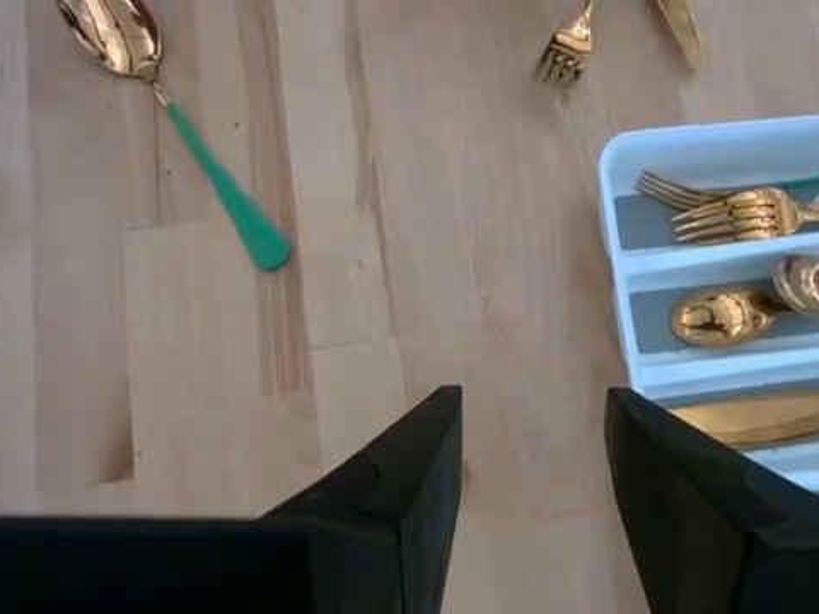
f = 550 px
> Left or right: where is the tray at [772, 150] relative to the jaws? Tell me briefly.
Going by the photo, right.
> Left or right: where is the spoon at [111, 24] relative to the jaws? Tell me briefly.
Going by the photo, left.
> Left or right: where is the smooth green handle at [267, 244] relative to the jaws? Tell me briefly.
Going by the photo, left.
> Depth of the spoon at [111, 24] from the viewer? Tell me briefly.
Maybe 30.0 centimetres.
> In the gripper frame, how far must I translate up or down so I'm aligned with the tray at [772, 150]? Tell me briefly.
3.2 centimetres up relative to the gripper axis.
> Determine the axial distance between the fingertips and the tray at [772, 150]. Tell me briefly.
About 21.1 centimetres.
> How far up or down in the gripper frame must the TCP shift to be aligned with the spoon at [111, 24]? Tell me briefly.
Estimate: 9.7 centimetres up.
